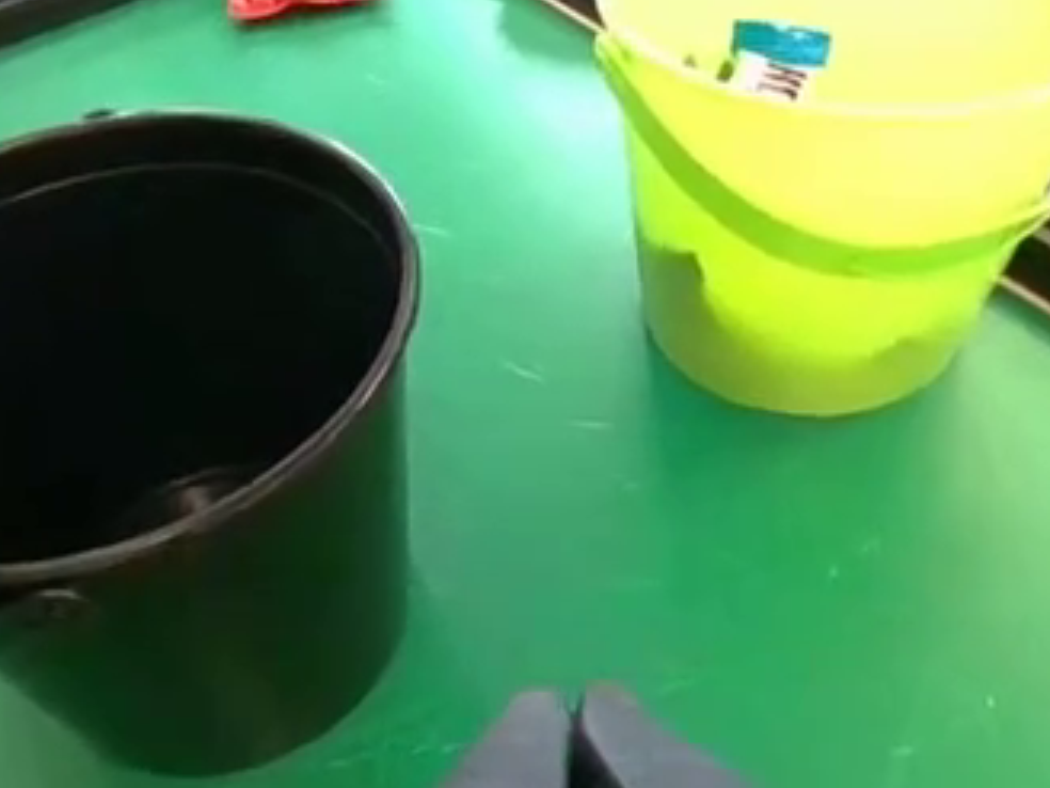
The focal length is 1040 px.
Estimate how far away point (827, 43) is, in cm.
34.5
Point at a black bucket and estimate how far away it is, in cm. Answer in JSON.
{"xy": [62, 418], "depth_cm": 30.2}
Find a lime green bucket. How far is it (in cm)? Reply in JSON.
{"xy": [837, 209], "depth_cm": 26.2}
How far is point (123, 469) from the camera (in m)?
0.323
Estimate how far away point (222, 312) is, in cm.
29.7
